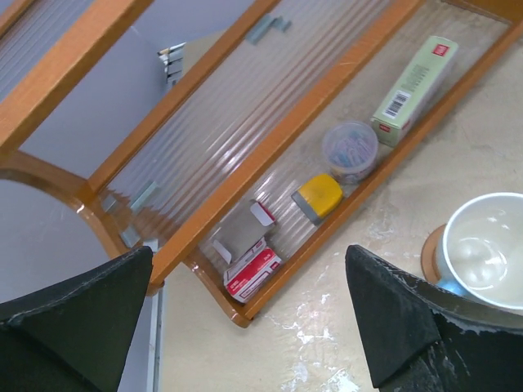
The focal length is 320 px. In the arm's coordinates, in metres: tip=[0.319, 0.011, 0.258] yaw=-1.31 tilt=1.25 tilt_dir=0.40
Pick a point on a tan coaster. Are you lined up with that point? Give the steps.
Tan coaster: at (429, 267)
Going straight down, the gripper lands at: (334, 296)
Offset right in the picture ≈ 0.101 m
Offset up in the picture ≈ 0.025 m
Picture right, in the arm's axes = (cos(yaw), sin(yaw)) = (cos(-1.31), sin(-1.31)) = (0.258, -0.966)
Picture up, in the arm's axes = (-sin(yaw), cos(yaw)) = (0.966, 0.258)
Move = offset right × picture right + offset up × picture up = 0.101 × (0.258, -0.966) + 0.025 × (0.966, 0.258) = (0.050, -0.091) m
Goal = tip + move = (0.319, 0.011) + (0.050, -0.091) = (0.369, -0.080) m
Distance to move = √(0.050² + (-0.091)²) = 0.104 m
Lined up (within 0.02 m)? 0.104 ≥ 0.02, so no
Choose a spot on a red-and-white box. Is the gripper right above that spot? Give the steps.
Red-and-white box: at (248, 273)
Going straight down, the gripper lands at: (334, 296)
Offset right in the picture ≈ -0.088 m
Offset up in the picture ≈ 0.024 m
Picture right, in the arm's axes = (cos(yaw), sin(yaw)) = (cos(-1.31), sin(-1.31)) = (0.258, -0.966)
Picture up, in the arm's axes = (-sin(yaw), cos(yaw)) = (0.966, 0.258)
Move = offset right × picture right + offset up × picture up = -0.088 × (0.258, -0.966) + 0.024 × (0.966, 0.258) = (0.000, 0.091) m
Goal = tip + move = (0.319, 0.011) + (0.000, 0.091) = (0.319, 0.102) m
Distance to move = √(0.000² + 0.091²) = 0.091 m
Lined up (within 0.02 m)? 0.091 ≥ 0.02, so no
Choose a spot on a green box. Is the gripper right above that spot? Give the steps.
Green box: at (395, 118)
Going straight down, the gripper lands at: (334, 296)
Offset right in the picture ≈ 0.089 m
Offset up in the picture ≈ 0.174 m
Picture right, in the arm's axes = (cos(yaw), sin(yaw)) = (cos(-1.31), sin(-1.31)) = (0.258, -0.966)
Picture up, in the arm's axes = (-sin(yaw), cos(yaw)) = (0.966, 0.258)
Move = offset right × picture right + offset up × picture up = 0.089 × (0.258, -0.966) + 0.174 × (0.966, 0.258) = (0.191, -0.041) m
Goal = tip + move = (0.319, 0.011) + (0.191, -0.041) = (0.510, -0.030) m
Distance to move = √(0.191² + (-0.041)²) = 0.195 m
Lined up (within 0.02 m)? 0.195 ≥ 0.02, so no
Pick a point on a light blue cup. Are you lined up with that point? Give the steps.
Light blue cup: at (480, 245)
Going straight down, the gripper lands at: (334, 296)
Offset right in the picture ≈ 0.148 m
Offset up in the picture ≈ 0.041 m
Picture right, in the arm's axes = (cos(yaw), sin(yaw)) = (cos(-1.31), sin(-1.31)) = (0.258, -0.966)
Picture up, in the arm's axes = (-sin(yaw), cos(yaw)) = (0.966, 0.258)
Move = offset right × picture right + offset up × picture up = 0.148 × (0.258, -0.966) + 0.041 × (0.966, 0.258) = (0.078, -0.132) m
Goal = tip + move = (0.319, 0.011) + (0.078, -0.132) = (0.397, -0.121) m
Distance to move = √(0.078² + (-0.132)²) = 0.153 m
Lined up (within 0.02 m)? 0.153 ≥ 0.02, so no
